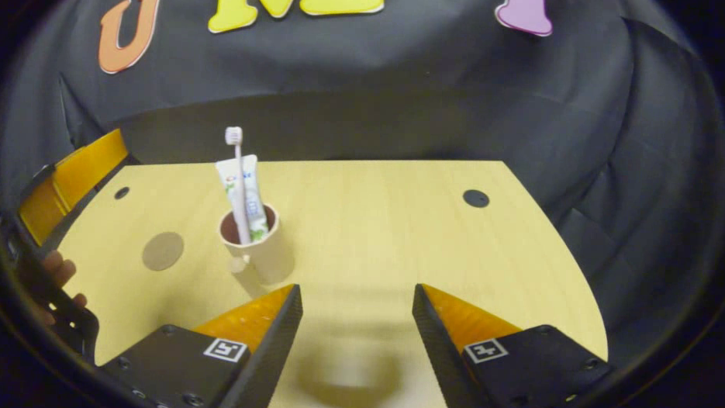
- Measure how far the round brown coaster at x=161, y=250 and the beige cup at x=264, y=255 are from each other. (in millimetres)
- 246 millimetres
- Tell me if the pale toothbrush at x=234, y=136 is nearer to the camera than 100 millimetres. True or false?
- false
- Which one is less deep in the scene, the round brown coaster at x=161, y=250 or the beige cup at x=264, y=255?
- the beige cup
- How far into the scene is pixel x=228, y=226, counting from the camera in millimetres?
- 283 millimetres
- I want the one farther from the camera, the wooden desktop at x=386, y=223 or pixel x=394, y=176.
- pixel x=394, y=176
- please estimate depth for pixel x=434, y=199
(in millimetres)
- 468 millimetres
